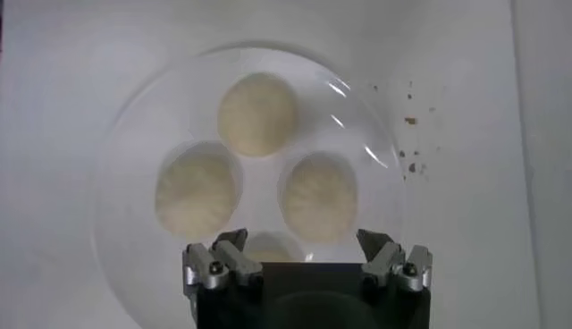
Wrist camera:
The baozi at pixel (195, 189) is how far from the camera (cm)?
Roughly 29.8 cm from the viewpoint.
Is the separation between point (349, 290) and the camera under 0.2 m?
Yes
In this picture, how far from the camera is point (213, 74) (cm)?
29.3 cm or so.
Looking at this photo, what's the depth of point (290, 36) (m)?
0.324 m, roughly.
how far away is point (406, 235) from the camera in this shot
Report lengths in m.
0.324 m.
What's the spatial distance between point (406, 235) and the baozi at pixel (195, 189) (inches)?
~9.2 in
